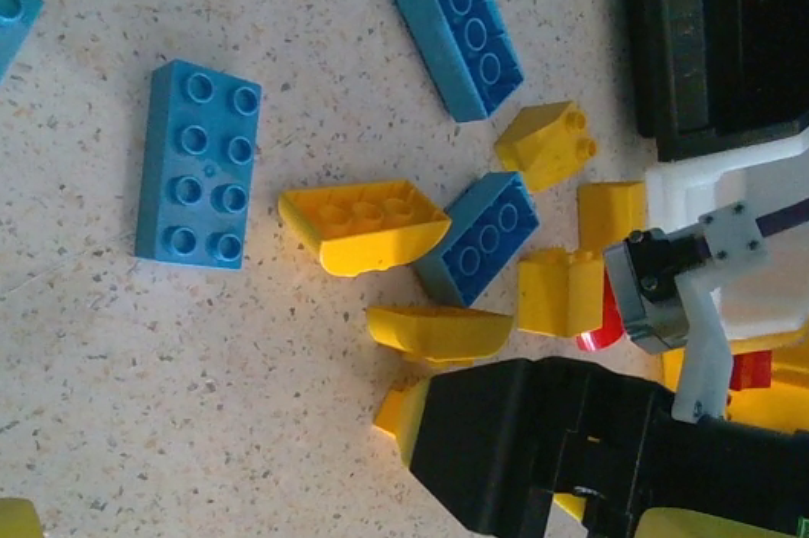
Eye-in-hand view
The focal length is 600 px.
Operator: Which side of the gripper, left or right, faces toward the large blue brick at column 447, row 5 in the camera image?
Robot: Right
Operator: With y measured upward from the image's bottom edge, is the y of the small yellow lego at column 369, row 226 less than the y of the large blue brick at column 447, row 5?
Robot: Yes
